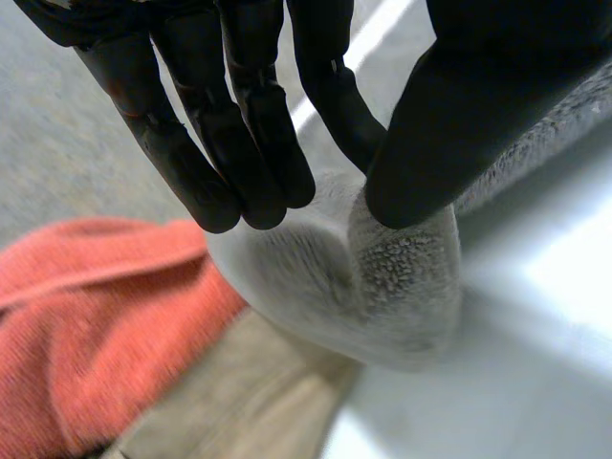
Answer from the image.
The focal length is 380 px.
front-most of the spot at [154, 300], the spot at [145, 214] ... The spot at [154, 300].
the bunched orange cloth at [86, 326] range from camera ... 19.6 cm.
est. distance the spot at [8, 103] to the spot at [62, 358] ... 44.7 cm.
